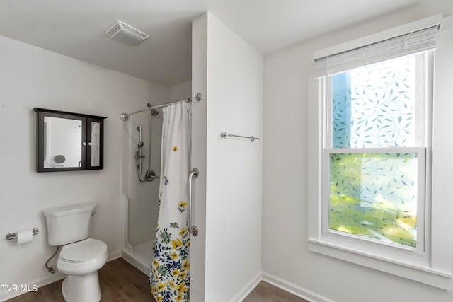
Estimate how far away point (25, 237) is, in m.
1.76
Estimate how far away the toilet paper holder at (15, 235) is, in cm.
174.2
